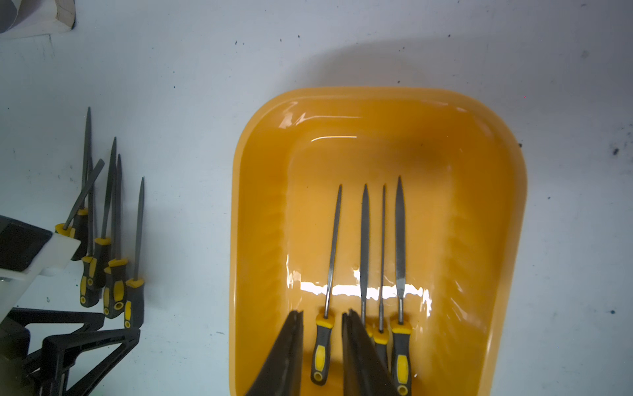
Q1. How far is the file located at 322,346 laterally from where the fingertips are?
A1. 3 millimetres right

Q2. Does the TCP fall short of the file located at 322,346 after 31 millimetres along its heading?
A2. Yes

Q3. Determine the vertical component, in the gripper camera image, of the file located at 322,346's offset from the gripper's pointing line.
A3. 117 millimetres down

